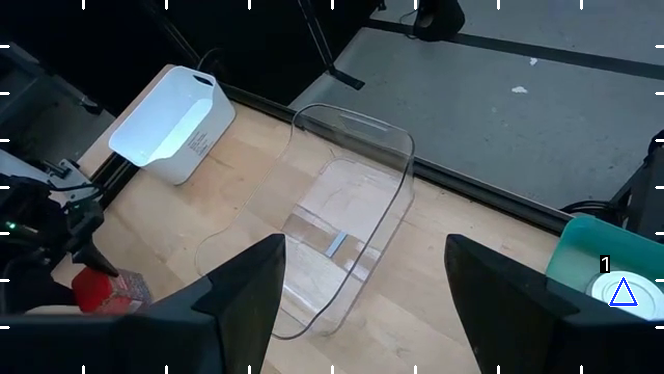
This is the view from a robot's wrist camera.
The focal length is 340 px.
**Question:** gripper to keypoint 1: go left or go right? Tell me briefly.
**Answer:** In this image, keypoint 1 sits on the gripper's right.

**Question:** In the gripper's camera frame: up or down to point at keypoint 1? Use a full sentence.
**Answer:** To aim directly at keypoint 1, the end effector must shift, in its own camera frame, down.

